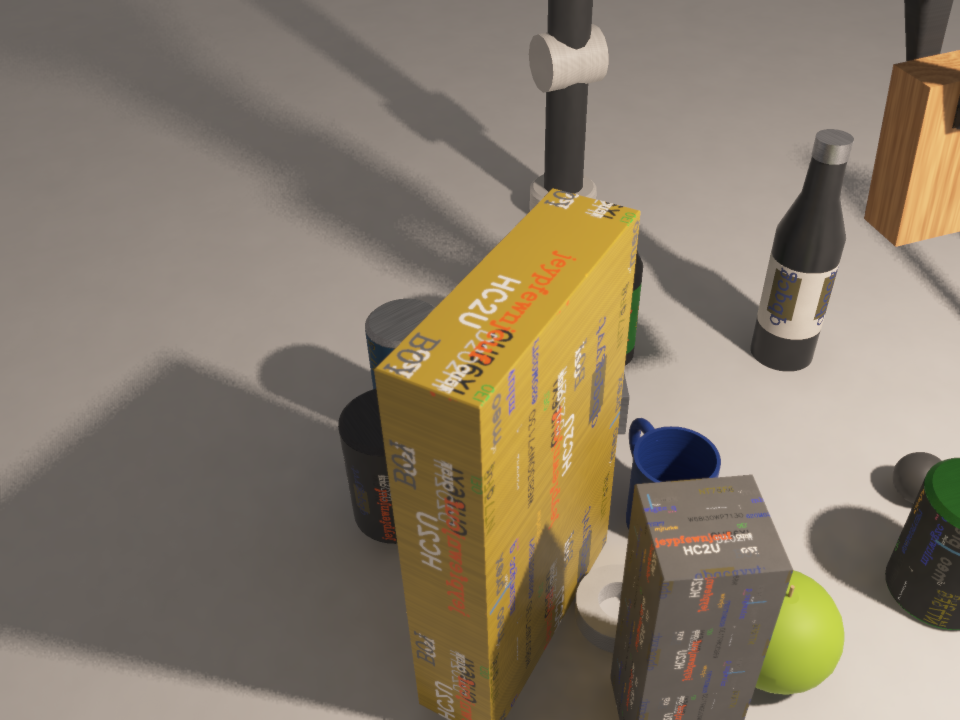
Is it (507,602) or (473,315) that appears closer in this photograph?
(473,315)

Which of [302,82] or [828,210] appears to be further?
[302,82]

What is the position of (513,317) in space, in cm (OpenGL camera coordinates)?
(1.7, 2.1, -45.0)

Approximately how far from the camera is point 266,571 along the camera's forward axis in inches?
27.93

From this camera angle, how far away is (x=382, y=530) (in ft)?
2.338

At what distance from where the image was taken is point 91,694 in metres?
0.633

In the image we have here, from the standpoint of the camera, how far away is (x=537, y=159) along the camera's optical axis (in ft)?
3.970

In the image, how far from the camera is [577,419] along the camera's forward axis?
0.542 m

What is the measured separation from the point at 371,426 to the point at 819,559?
36.3 centimetres

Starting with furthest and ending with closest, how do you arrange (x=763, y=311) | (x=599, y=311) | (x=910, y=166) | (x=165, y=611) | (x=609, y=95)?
(x=609, y=95) > (x=763, y=311) > (x=165, y=611) > (x=910, y=166) > (x=599, y=311)

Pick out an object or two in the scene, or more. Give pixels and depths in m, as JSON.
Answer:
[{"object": "bottle", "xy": [804, 261], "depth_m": 0.792}]

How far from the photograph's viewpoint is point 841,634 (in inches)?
23.26

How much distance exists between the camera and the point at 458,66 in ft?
4.769

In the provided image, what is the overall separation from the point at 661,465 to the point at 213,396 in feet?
1.402

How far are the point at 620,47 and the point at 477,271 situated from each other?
3.751 ft

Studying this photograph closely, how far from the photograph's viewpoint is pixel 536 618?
0.601m

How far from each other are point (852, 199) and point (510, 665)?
0.794 m

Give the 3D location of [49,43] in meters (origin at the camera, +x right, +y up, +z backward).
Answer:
(-0.751, 0.552, -1.576)
